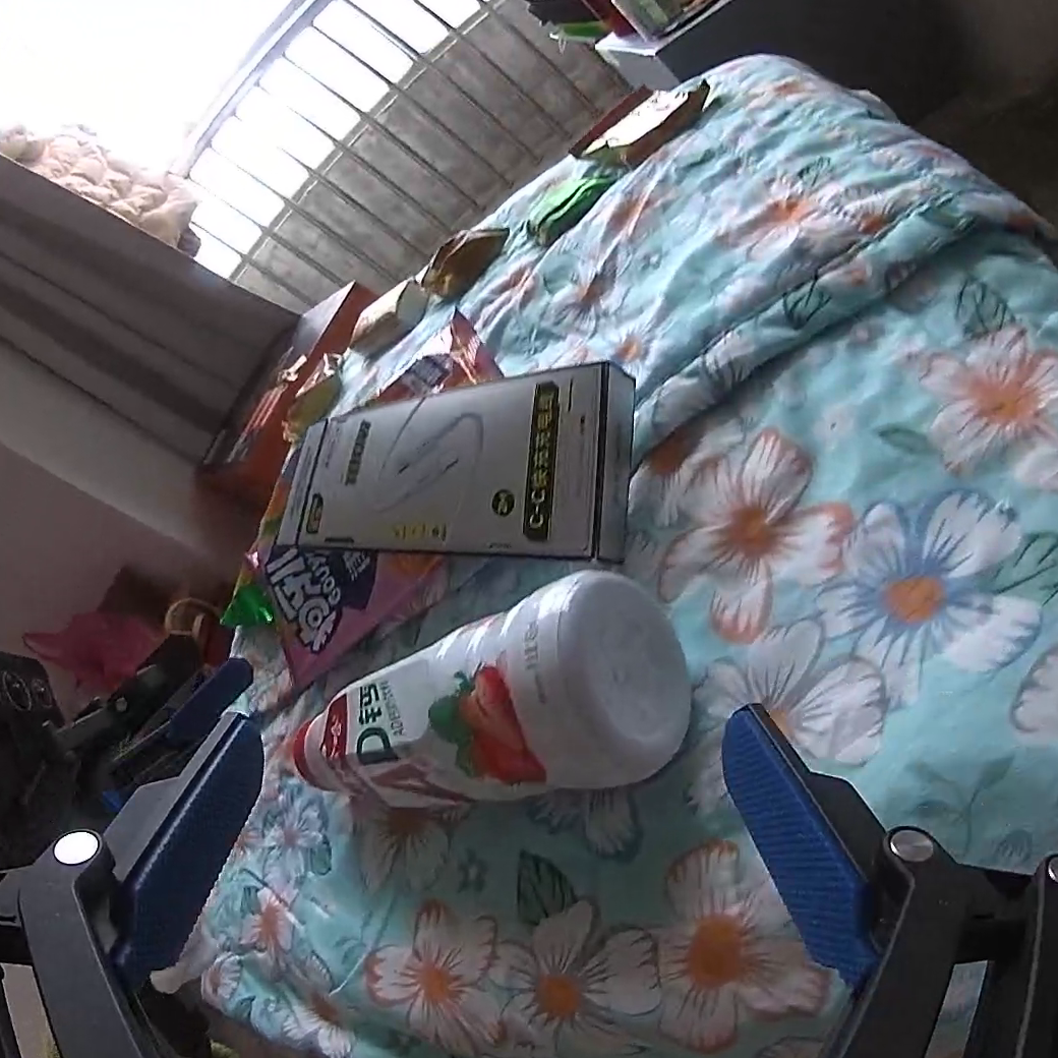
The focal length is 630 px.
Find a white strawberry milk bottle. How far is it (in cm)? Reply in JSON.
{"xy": [570, 690], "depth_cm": 16.0}
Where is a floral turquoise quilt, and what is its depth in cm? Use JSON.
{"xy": [920, 520], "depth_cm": 16.0}
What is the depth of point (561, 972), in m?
0.18
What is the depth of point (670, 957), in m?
0.16
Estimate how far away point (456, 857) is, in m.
0.24
